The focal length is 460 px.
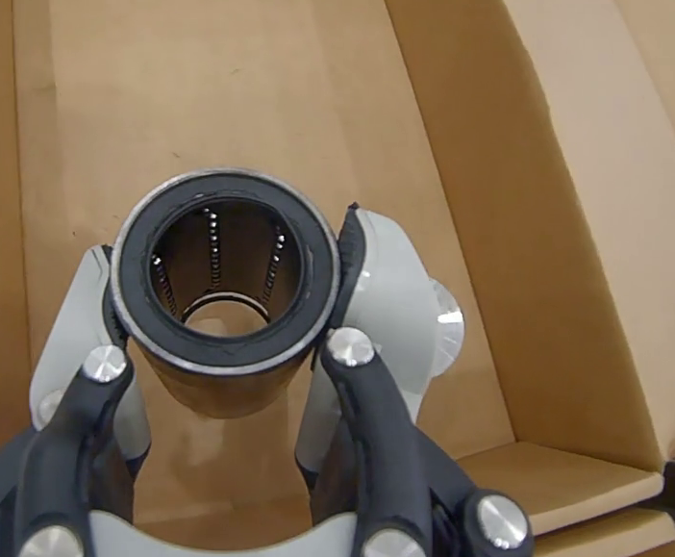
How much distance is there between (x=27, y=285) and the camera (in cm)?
17.4

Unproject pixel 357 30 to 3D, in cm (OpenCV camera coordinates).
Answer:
(1.1, -13.6, 24.8)

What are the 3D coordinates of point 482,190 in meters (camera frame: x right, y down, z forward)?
(0.064, -0.040, 0.221)

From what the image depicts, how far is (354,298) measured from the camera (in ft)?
0.34

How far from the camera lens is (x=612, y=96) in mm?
243

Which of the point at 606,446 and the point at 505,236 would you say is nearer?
the point at 606,446

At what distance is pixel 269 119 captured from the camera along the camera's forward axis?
22.3 cm

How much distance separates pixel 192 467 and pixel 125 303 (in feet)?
0.37

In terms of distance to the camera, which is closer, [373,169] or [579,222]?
[579,222]

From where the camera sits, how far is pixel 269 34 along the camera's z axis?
0.23 meters

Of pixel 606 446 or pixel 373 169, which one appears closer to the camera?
pixel 606 446

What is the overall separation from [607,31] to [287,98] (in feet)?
0.68

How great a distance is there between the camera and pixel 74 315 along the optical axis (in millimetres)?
93

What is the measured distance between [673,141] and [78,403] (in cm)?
37.5

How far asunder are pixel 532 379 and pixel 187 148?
183 mm

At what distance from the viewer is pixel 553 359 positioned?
0.655 feet

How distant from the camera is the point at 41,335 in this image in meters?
0.17

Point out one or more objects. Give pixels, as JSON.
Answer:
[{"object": "black cylindrical bearing", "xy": [224, 281]}]
